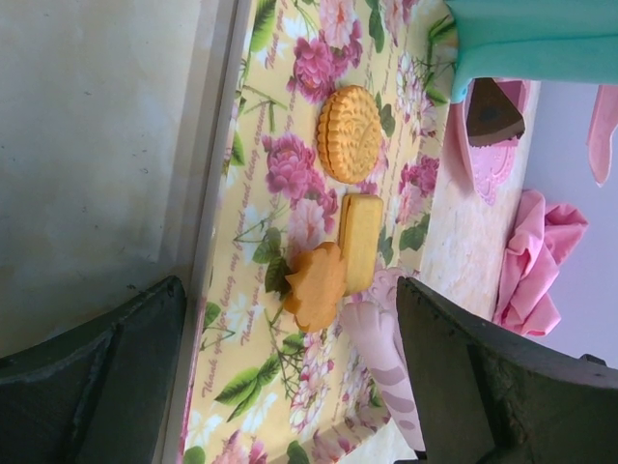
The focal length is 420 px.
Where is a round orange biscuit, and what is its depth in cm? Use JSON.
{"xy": [349, 130], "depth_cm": 20.2}
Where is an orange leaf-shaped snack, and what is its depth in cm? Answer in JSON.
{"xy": [320, 266], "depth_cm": 19.4}
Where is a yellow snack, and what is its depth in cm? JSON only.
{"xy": [362, 207], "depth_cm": 23.5}
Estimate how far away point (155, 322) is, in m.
0.118
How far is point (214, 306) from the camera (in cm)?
16.5
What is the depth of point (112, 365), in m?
0.089
